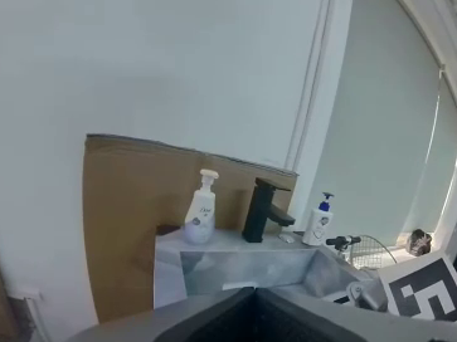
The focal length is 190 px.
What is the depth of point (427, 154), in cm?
159.0
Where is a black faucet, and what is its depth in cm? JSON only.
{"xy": [262, 208], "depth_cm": 48.5}
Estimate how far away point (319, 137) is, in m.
0.630
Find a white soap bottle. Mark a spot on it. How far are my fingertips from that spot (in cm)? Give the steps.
Where the fingertips would meet: pixel (267, 283), depth ≈ 11.0 cm
White soap bottle: pixel (200, 219), depth ≈ 39.4 cm
Ahead = object depth − fingertip depth = 39.4 − 11.0 = 28.4 cm
Right of the fingertips ≈ -12.2 cm
Down from the fingertips ≈ -0.3 cm
Distance = √(ahead² + right² + down²) = √(28.4² + (-12.2)² + (-0.3)²) = 30.9 cm
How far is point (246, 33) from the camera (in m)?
0.448
